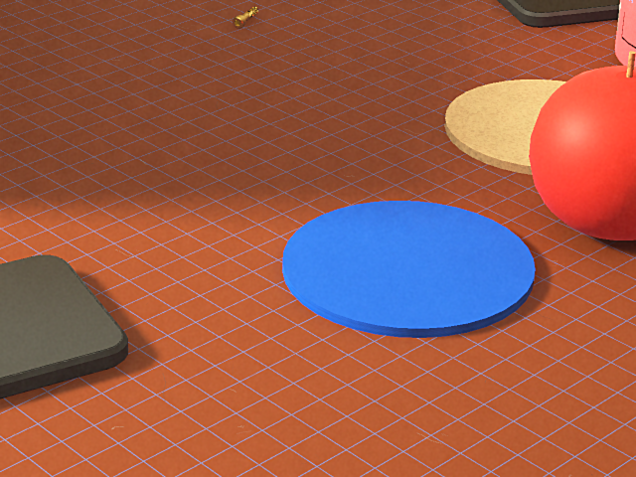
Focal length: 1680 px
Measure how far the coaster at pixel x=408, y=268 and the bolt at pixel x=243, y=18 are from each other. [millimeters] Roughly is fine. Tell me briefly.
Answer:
257 millimeters or so.
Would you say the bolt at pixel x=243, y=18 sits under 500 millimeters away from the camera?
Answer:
No
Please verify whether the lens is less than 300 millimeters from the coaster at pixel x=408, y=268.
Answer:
No
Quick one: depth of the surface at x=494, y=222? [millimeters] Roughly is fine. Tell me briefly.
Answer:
Roughly 677 millimeters.
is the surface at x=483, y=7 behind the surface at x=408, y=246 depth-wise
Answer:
Yes
